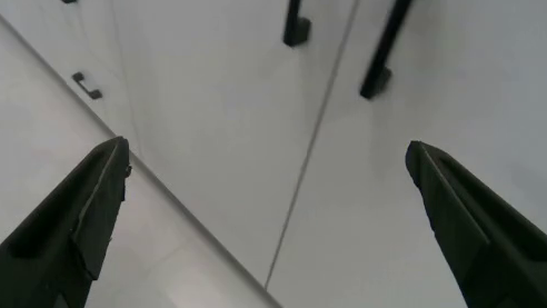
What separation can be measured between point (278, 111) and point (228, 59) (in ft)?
0.261

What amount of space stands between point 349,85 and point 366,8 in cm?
6.0

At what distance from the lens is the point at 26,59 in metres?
1.168

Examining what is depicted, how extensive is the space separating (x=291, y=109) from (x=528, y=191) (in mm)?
193

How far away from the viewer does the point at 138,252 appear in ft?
2.552

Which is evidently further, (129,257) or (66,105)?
(66,105)

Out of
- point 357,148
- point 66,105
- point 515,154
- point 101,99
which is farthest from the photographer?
point 66,105

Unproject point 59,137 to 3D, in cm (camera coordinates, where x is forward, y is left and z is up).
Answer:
(96.3, 59.6, 4.7)

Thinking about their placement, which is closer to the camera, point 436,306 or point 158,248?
point 436,306

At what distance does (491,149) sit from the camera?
0.800 ft

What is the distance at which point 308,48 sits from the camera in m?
0.305

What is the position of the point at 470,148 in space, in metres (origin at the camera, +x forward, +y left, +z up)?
(0.254, -0.131, 0.004)

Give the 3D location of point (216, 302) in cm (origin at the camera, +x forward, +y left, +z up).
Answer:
(72.8, 11.7, -30.4)

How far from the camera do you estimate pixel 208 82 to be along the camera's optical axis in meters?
0.427

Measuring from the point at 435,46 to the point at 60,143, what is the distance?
98.7cm

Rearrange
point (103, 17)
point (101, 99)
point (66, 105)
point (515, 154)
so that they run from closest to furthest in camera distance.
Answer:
point (515, 154) < point (103, 17) < point (101, 99) < point (66, 105)

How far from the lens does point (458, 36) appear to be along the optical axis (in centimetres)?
22.7

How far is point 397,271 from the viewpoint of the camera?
1.235 ft

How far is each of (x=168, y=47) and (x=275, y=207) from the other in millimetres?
244

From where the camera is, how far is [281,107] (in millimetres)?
359

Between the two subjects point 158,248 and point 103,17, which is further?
point 158,248

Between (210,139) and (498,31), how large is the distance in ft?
1.148

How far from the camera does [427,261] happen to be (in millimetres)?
344
